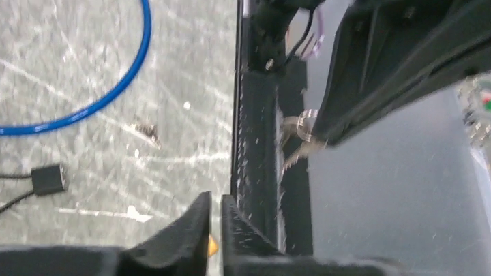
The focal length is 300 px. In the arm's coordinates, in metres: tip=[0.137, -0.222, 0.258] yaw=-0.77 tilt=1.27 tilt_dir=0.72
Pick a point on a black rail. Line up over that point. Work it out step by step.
Black rail: at (258, 135)
Going straight down, the gripper lands at: (173, 247)
Error right in the image ≈ 0.117 m
Error up in the image ≈ 0.174 m
Image right, in the arm's axes = (cos(yaw), sin(yaw)) = (cos(-0.77), sin(-0.77)) = (0.718, -0.696)
Image up, in the arm's axes = (-sin(yaw), cos(yaw)) = (0.696, 0.718)
Move = error right × image right + error up × image up = 0.117 × (0.718, -0.696) + 0.174 × (0.696, 0.718) = (0.205, 0.043) m
Goal = tip + move = (0.137, -0.222) + (0.205, 0.043) = (0.342, -0.179) m
Distance to move = √(0.205² + 0.043²) = 0.209 m
Lined up to begin with (within 0.02 m)? 0.209 ≥ 0.02, so no
